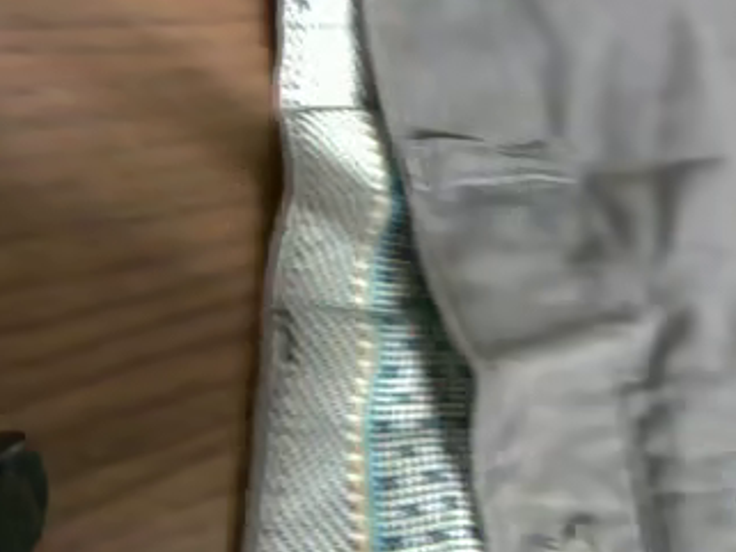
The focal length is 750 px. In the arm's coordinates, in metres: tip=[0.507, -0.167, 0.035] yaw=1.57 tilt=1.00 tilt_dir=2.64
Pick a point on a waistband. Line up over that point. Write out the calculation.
Waistband: pixel (347, 363)
Going straight down, the gripper lands at: (255, 474)
Gap right in the image ~ 0.015 m
Gap up in the image ~ 0.020 m
Image right, in the arm's axes = (cos(yaw), sin(yaw)) = (cos(1.57), sin(1.57)) = (0.001, 1.000)
Image up, in the arm's axes = (-sin(yaw), cos(yaw)) = (-1.000, 0.001)
Move = gap right * image right + gap up * image up = 0.015 * (0.001, 1.000) + 0.020 * (-1.000, 0.001) = (-0.020, 0.015) m
Goal = tip + move = (0.507, -0.167) + (-0.020, 0.015) = (0.487, -0.152) m
Length of the move = sqrt((-0.020)**2 + 0.015**2) = 0.025 m
Already lined up (within 0.02 m)? 0.025 >= 0.02, so no
